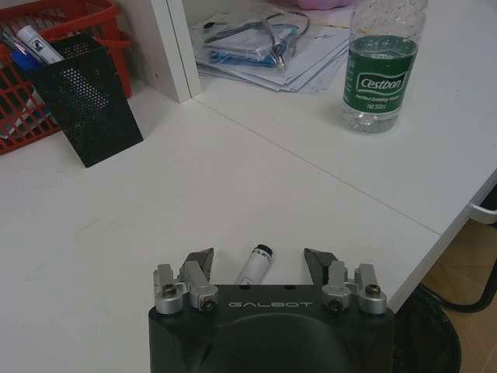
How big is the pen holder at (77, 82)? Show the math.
Actual size ≈ 13.0 cm
Edge pixels: (56, 42), (114, 154)
Apparent size = √((114 − 56)² + (154 − 42)²) = 126 px
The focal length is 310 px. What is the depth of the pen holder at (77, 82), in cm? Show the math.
Distance from the camera = focal length × actual size / apparent size = 310 × 13.0 / 126 = 32.0 cm
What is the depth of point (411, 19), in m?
0.247
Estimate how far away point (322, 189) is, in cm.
27.5
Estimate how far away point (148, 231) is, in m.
0.264
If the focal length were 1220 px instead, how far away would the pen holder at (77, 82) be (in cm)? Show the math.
Distance from the camera = focal length × actual size / apparent size = 1220 × 13.0 / 126 = 125.9 cm
